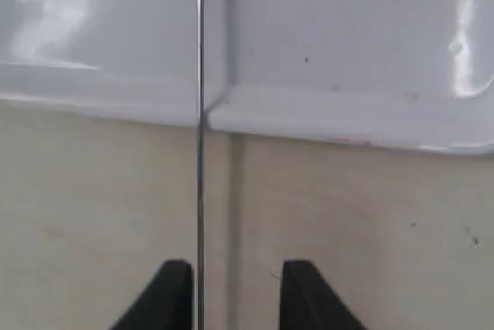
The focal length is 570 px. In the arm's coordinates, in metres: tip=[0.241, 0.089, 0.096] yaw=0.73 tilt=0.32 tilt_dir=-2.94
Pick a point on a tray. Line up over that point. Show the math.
Tray: pixel (403, 21)
Spot straight below the gripper: (312, 182)
Error right in the picture ≈ 0.029 m
Error up in the picture ≈ 0.061 m
Picture right, in the arm's axes = (cos(yaw), sin(yaw)) = (cos(0.73), sin(0.73)) = (0.745, 0.667)
Picture up, in the arm's axes = (-sin(yaw), cos(yaw)) = (-0.667, 0.745)
Move = error right · picture right + error up · picture up = 0.029 · (0.745, 0.667) + 0.061 · (-0.667, 0.745) = (-0.019, 0.065) m
New position = tip + move = (0.241, 0.089) + (-0.019, 0.065) = (0.222, 0.154) m
Length of the move = √((-0.019)² + 0.065²) = 0.068 m
Lined up before the move (within 0.02 m)? 0.068 ≥ 0.02, so no
